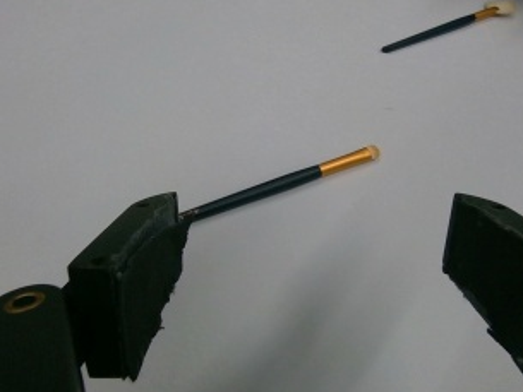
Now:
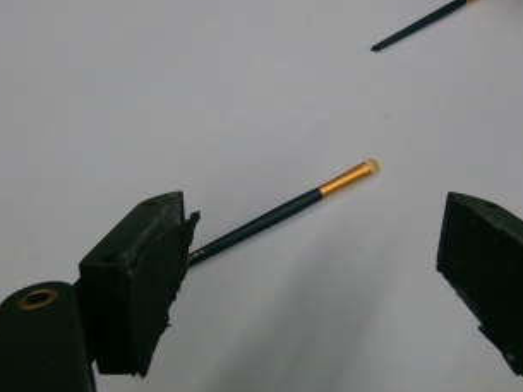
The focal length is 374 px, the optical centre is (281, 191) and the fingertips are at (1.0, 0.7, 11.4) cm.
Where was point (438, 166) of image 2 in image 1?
[438, 159]
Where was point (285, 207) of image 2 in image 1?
[284, 179]
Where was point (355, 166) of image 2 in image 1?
[357, 150]
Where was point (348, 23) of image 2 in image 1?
[360, 25]
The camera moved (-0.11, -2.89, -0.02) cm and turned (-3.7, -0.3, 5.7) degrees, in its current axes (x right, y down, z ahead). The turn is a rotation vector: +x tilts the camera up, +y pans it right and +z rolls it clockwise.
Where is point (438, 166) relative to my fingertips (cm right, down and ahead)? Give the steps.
Match in image 1: (438, 159)
Lens distortion: small
Corrected for the turn = (438, 159) rotated by (3.7, 0.3, -5.7) degrees = (437, 119)
Parallax in y = 119 − 166 = -47 px
Pixels from centre = 119 − 191 = -72 px
Depth = (focal length × move down − pixels from centre × move ahead) / parallax = (374 × (-2.89) − (-72) × (-0.02)) / (-47) = (-1080.86 − 1.44) / (-47) = -1082.3 / (-47) = 23.0 cm
Right of the camera = (x − centre x) × depth / focal length = (438 − 281) × 23.0 / 374 = 9.7 cm
Down from the camera = (y − centre y) × depth / focal length = (166 − 191) × 23.0 / 374 = -1.5 cm
Offset = (right, down, depth) − fingertips = (9.7, -1.5, 23.0) − (1.0, 0.7, 11.4) = (8.7, -2.2, 11.6) cm
Would closing now pinch that exact spot? no
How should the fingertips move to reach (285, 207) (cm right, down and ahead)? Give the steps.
Match in image 1: (284, 179)
Lens distortion: small
Corrected for the turn = (284, 179) rotated by (3.7, 0.3, -5.7) degrees = (284, 154)
Parallax in y = 154 − 207 = -53 px
Pixels from centre = 154 − 191 = -37 px
Depth = (focal length × move down − pixels from centre × move ahead) / parallax = (374 × (-2.89) − (-37) × (-0.02)) / (-53) = (-1080.86 − 0.74) / (-53) = -1081.6 / (-53) = 20.4 cm
Right of the camera = (x − centre x) × depth / focal length = (285 − 281) × 20.4 / 374 = 0.2 cm
Down from the camera = (y − centre y) × depth / focal length = (207 − 191) × 20.4 / 374 = 0.9 cm
Offset = (right, down, depth) − fingertips = (0.2, 0.9, 20.4) − (1.0, 0.7, 11.4) = (-0.8, 0.2, 9.0) cm
Would closing now pinch that exact spot? no
